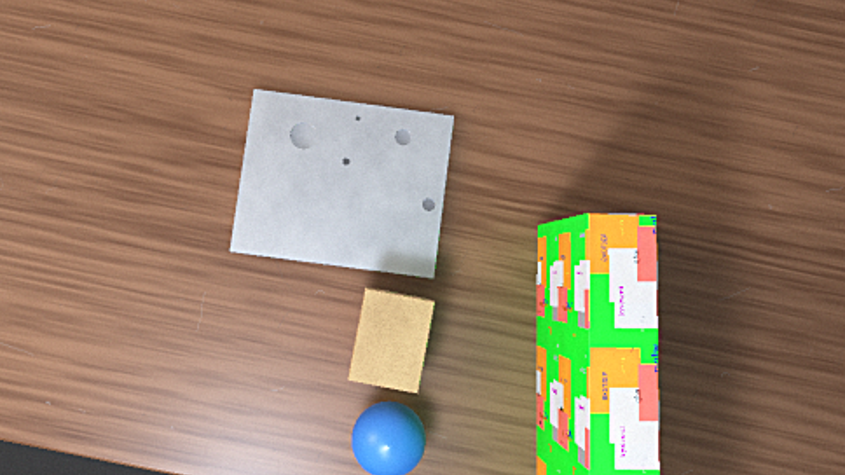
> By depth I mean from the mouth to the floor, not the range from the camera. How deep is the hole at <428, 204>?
0.3 inches.
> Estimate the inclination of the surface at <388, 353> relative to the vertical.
90°.
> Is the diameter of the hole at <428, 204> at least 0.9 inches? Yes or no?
No.
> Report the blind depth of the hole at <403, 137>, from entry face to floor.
0.2 inches.
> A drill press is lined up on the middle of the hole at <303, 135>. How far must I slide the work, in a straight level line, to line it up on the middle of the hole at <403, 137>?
3.2 inches.
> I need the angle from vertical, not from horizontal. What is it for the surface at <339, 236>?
90°.
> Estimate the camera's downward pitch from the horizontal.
86°.
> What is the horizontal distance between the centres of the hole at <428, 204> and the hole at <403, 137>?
2.3 inches.
